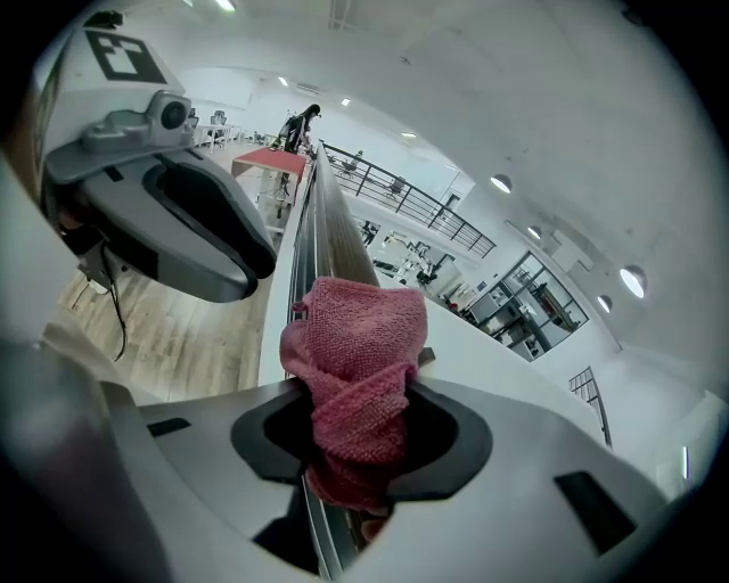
Looking at point [426, 215] and point [239, 360], the one further back is point [426, 215].
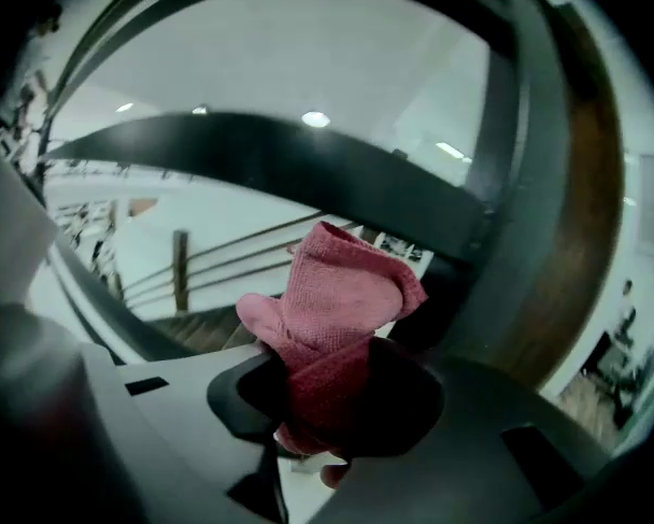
Looking at point [186, 294] and point [413, 145], the one further back is point [413, 145].
